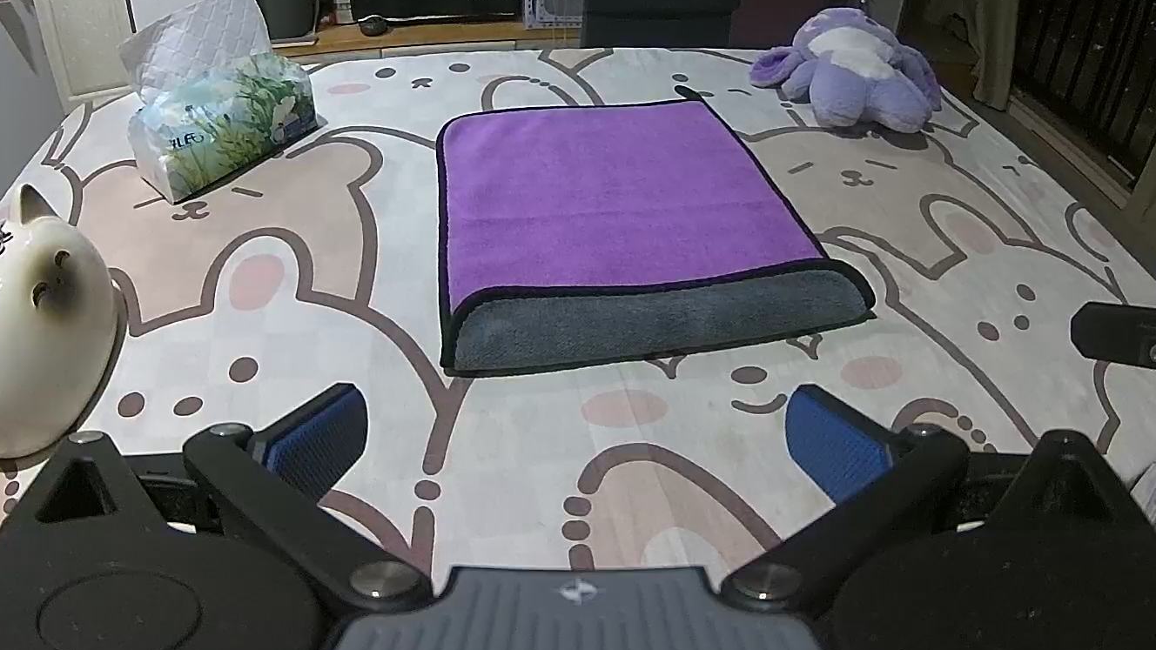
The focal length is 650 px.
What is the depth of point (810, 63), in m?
0.707
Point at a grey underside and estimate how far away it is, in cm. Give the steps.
Pixel: (536, 332)
Edges: (655, 292), (661, 354)
Apparent span = √((661 - 655)² + (354 - 292)²) = 62 px
Real span ≈ 3.9 cm
Distance = focal length × real span / apparent span = 650 × 3.9 / 62 = 40.9 cm
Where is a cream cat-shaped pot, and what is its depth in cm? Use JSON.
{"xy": [19, 344], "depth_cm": 27.1}
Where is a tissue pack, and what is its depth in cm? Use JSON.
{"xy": [252, 104], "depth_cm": 52.4}
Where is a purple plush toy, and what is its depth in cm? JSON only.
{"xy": [841, 61], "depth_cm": 67.1}
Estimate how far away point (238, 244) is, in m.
0.464
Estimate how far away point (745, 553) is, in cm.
29.6
